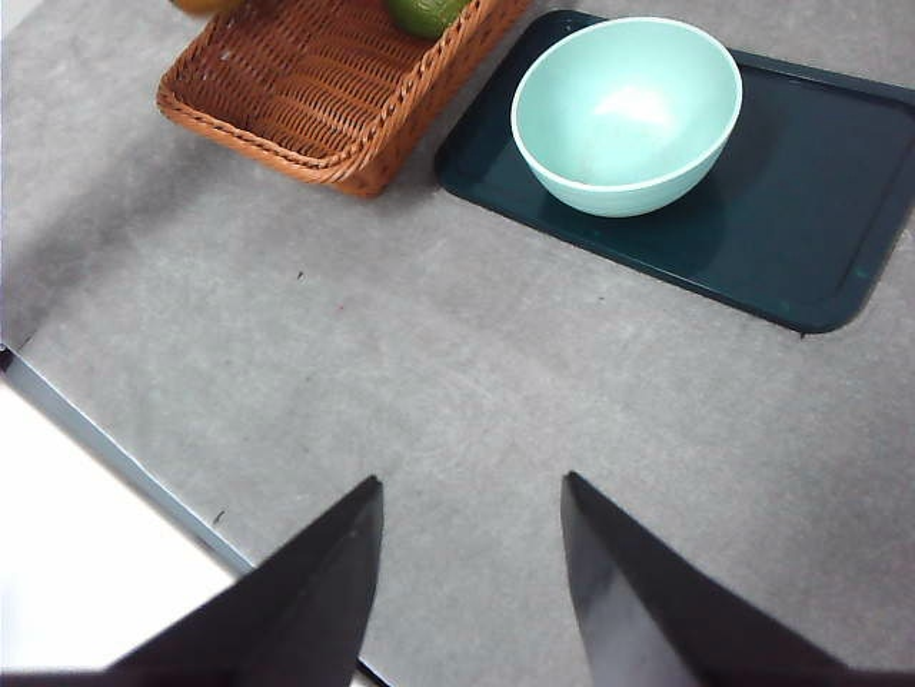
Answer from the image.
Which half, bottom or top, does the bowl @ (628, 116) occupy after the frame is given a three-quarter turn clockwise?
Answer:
top
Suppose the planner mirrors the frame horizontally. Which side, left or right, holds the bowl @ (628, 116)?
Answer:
left
